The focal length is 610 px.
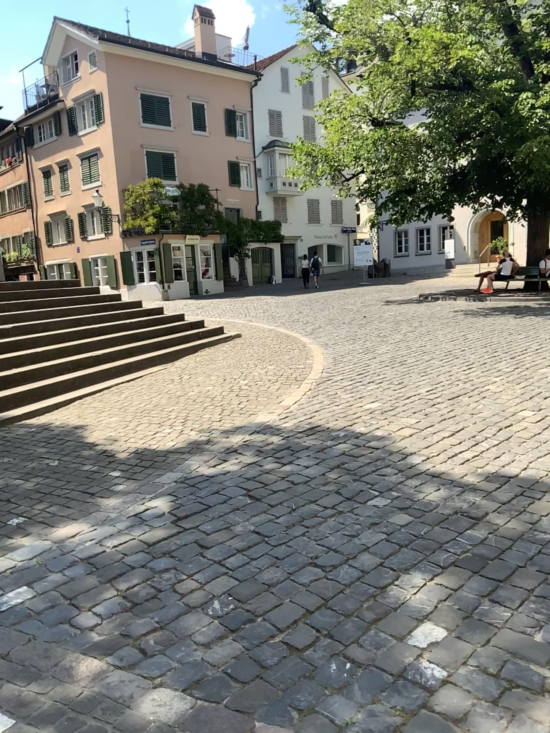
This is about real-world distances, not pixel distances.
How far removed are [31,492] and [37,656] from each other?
78.0 inches

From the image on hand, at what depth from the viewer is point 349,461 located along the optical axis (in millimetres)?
4402

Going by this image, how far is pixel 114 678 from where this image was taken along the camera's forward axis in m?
2.24

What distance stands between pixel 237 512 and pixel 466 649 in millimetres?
1653

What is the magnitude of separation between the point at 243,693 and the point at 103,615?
815 millimetres

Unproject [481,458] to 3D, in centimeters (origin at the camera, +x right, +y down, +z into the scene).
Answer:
(143, 65, 426)

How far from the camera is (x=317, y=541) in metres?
3.23

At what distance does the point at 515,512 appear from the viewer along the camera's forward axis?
3.42 meters

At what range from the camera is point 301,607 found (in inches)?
104

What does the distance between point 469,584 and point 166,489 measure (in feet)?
6.90

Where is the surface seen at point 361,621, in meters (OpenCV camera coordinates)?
(0.35, 1.06, 2.51)

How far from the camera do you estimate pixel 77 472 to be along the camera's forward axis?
455cm

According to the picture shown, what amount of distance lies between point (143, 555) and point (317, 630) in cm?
112

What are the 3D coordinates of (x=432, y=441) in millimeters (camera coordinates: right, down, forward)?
(1198, 587, 4688)

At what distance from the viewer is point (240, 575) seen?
2926 mm

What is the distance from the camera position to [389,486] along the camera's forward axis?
3.89 metres

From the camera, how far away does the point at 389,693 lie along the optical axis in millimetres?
2107
